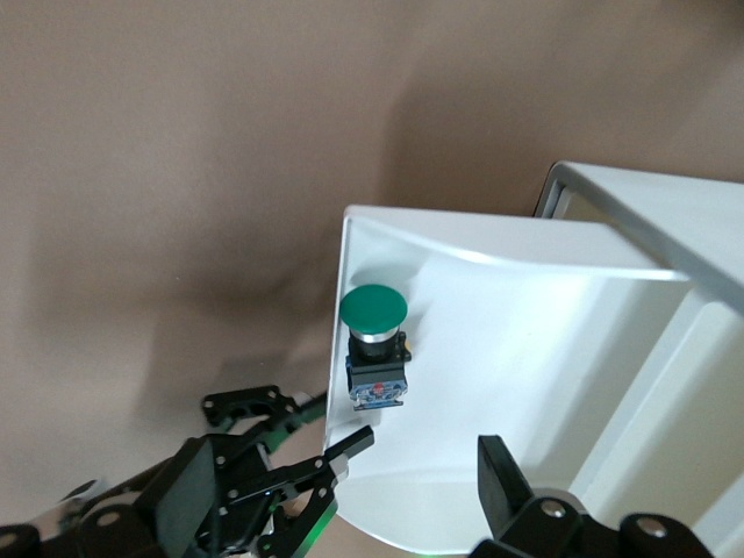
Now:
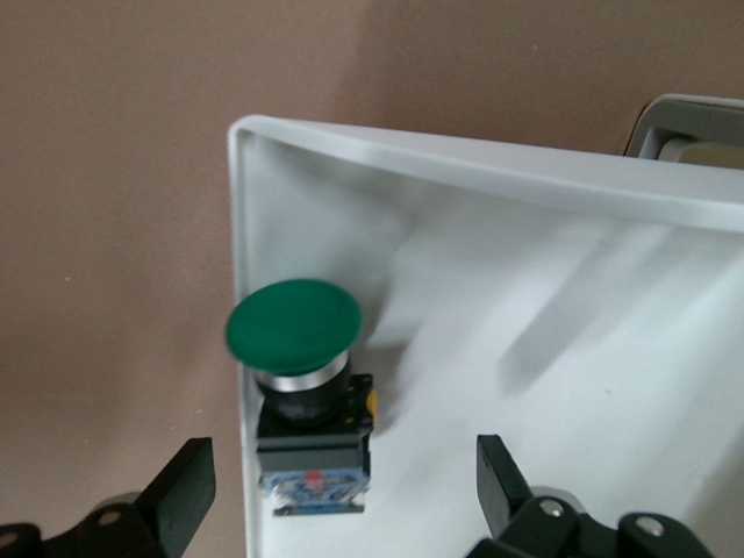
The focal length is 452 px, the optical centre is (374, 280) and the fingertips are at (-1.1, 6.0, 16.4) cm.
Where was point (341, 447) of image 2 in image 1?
[394, 369]
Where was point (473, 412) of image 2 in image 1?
[458, 350]
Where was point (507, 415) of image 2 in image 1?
[476, 350]
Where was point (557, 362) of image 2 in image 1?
[502, 322]
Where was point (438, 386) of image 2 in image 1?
[437, 335]
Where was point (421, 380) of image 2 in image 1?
[430, 333]
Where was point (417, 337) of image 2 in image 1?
[429, 311]
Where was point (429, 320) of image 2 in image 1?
[436, 302]
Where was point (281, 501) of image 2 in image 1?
[360, 401]
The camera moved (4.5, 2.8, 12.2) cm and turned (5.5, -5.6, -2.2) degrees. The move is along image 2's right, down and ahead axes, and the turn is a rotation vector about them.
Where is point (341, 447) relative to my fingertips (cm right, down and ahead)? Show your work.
In image 1: (394, 369)
Lens distortion: small
Without the rotation = (394, 369) rotated by (-5.5, 5.6, 2.2) degrees = (435, 418)
Disparity in x = 435 - 341 = 94 px
Pixels from centre = 435 - 374 = 61 px
Depth = (focal length * move right - pixels from centre * move ahead) / disparity = (452 * 4.5 - 61 * 12.2) / 94 = (2034 - 744.2) / 94 = 1289.8 / 94 = 13.7 cm
Right of the camera = (x - centre x) * depth / focal length = (341 - 374) * 13.7 / 452 = -1.0 cm
Down from the camera = (y - centre y) * depth / focal length = (447 - 280) * 13.7 / 452 = 5.1 cm
From the fingertips = (right, down, depth) - fingertips = (-1.0, 5.1, 13.7) - (-1.1, 6.0, 16.4) = (0.1, -0.9, -2.7) cm
If I closed now, would that point be between the fingertips? maybe
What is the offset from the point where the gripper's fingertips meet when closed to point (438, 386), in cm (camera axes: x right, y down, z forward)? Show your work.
In image 1: (437, 335)
Lens distortion: small
Without the rotation = (437, 335) rotated by (-5.5, 5.6, 2.2) degrees = (481, 385)
Disparity in x = 481 - 438 = 43 px
Pixels from centre = 481 - 374 = 107 px
Depth = (focal length * move right - pixels from centre * move ahead) / disparity = (452 * 4.5 - 107 * 12.2) / 43 = (2034 - 1305.4) / 43 = 728.6 / 43 = 16.9 cm
Right of the camera = (x - centre x) * depth / focal length = (438 - 374) * 16.9 / 452 = 2.4 cm
Down from the camera = (y - centre y) * depth / focal length = (386 - 280) * 16.9 / 452 = 4.0 cm
From the fingertips = (right, down, depth) - fingertips = (2.4, 4.0, 16.9) - (-1.1, 6.0, 16.4) = (3.5, -2.0, 0.5) cm
If I closed now, would that point be between the fingertips? no
